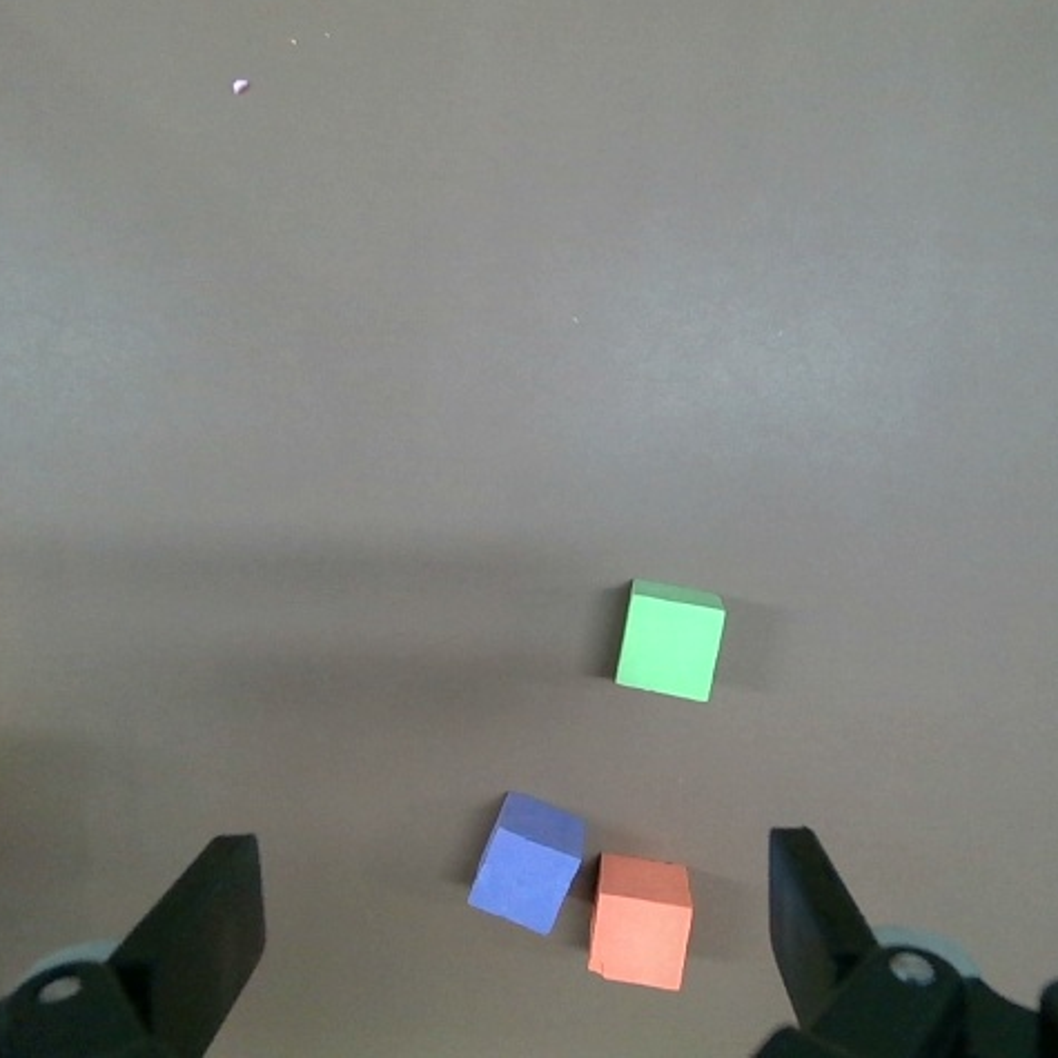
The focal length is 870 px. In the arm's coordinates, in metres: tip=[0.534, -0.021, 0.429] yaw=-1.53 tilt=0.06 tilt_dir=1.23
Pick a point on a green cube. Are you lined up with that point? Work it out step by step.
Green cube: at (676, 622)
Going straight down, the gripper lands at: (587, 554)
Gap right in the picture ≈ 0.057 m
Gap up in the picture ≈ -0.036 m
Picture right, in the arm's axes = (cos(yaw), sin(yaw)) = (cos(-1.53), sin(-1.53)) = (0.041, -0.999)
Picture up, in the arm's axes = (-sin(yaw), cos(yaw)) = (0.999, 0.041)
Move = gap right · picture right + gap up · picture up = 0.057 · (0.041, -0.999) + (-0.036) · (0.999, 0.041) = (-0.034, -0.058) m
Target = tip + move = (0.534, -0.021) + (-0.034, -0.058) = (0.500, -0.079) m
Distance to move = √((-0.034)² + (-0.058)²) = 0.067 m
Lined up (within 0.02 m)? 0.067 ≥ 0.02, so no
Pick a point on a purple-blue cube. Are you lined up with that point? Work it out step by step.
Purple-blue cube: at (533, 856)
Going straight down, the gripper lands at: (587, 554)
Gap right in the picture ≈ -0.035 m
Gap up in the picture ≈ -0.191 m
Picture right, in the arm's axes = (cos(yaw), sin(yaw)) = (cos(-1.53), sin(-1.53)) = (0.041, -0.999)
Picture up, in the arm's axes = (-sin(yaw), cos(yaw)) = (0.999, 0.041)
Move = gap right · picture right + gap up · picture up = -0.035 · (0.041, -0.999) + (-0.191) · (0.999, 0.041) = (-0.192, 0.027) m
Target = tip + move = (0.534, -0.021) + (-0.192, 0.027) = (0.342, 0.006) m
Distance to move = √((-0.192)² + 0.027²) = 0.194 m
Lined up (within 0.02 m)? 0.194 ≥ 0.02, so no
